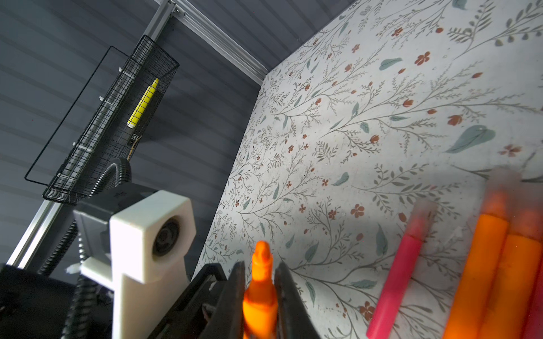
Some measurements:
Question: Turning the picture 90 degrees anticlockwise into portrait, which half would hold the orange pen @ column 468, row 307, the top or bottom?
Answer: top

Question: If you crop this photo from the top edge downward, is the translucent pinkish pen cap @ column 423, row 213 the last of the two to be cut away, compared with the orange pen @ column 468, row 307?
Answer: no

Question: If a marble started at the translucent pinkish pen cap @ column 423, row 213 and rolled straight toward the left edge of the photo, would it cross the photo's centre line?
Answer: yes

